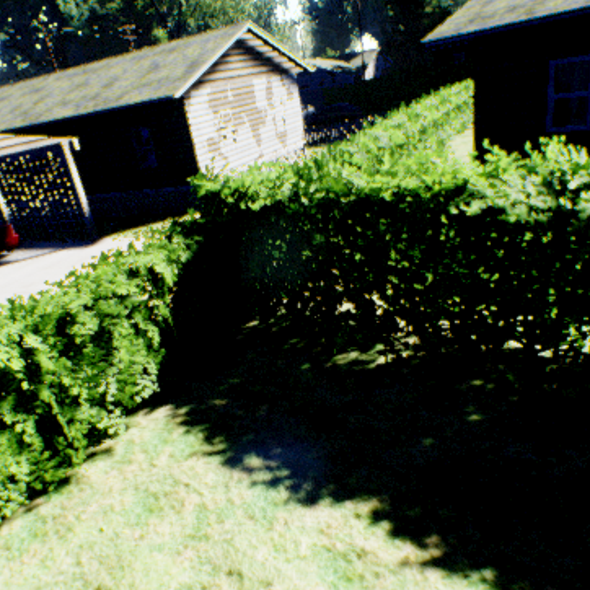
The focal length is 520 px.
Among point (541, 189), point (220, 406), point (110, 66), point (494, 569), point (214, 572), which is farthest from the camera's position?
point (110, 66)

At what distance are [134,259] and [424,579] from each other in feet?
21.0

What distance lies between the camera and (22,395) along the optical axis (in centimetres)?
610

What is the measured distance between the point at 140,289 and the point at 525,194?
5.55 m

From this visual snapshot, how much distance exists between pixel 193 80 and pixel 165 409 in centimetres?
1604

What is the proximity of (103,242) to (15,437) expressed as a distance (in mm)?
15178

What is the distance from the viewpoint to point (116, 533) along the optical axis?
5.67 m

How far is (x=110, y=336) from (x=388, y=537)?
15.3 feet

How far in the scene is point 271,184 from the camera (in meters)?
8.54

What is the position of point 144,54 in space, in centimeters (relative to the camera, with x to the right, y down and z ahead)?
(-722, -1123, 2589)

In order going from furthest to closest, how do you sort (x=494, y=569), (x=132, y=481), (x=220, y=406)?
1. (x=220, y=406)
2. (x=132, y=481)
3. (x=494, y=569)

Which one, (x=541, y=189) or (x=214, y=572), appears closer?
(x=214, y=572)

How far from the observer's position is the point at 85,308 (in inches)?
277

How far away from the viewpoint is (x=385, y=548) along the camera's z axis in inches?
195

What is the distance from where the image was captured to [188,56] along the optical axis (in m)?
22.9

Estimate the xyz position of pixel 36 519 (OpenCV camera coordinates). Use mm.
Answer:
(-3217, 2793, 6102)

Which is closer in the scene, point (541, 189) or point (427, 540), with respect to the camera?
point (427, 540)

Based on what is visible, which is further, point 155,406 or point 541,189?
point 155,406

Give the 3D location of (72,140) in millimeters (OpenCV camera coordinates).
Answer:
(-8133, -5497, 19412)

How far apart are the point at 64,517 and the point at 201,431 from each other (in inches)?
82.5

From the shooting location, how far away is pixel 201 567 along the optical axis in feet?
16.6

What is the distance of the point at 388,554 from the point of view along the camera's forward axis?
16.0 ft

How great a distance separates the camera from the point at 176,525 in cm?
566
